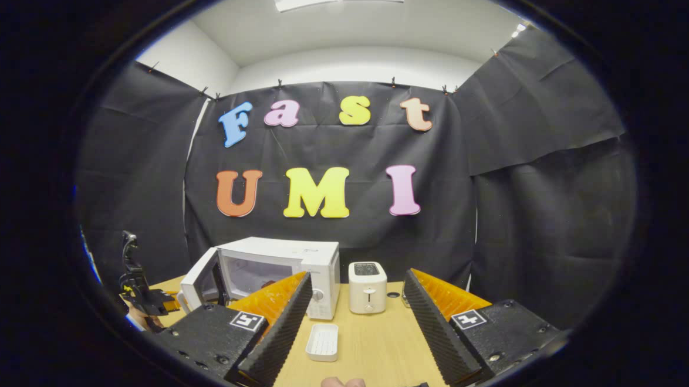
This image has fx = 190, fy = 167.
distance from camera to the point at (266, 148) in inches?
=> 41.1 in
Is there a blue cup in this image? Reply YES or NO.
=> NO
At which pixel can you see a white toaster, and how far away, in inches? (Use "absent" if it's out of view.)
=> (366, 287), 20.6 in
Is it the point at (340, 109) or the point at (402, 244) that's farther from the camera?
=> The point at (340, 109)
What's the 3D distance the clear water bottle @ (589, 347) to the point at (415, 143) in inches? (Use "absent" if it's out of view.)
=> absent
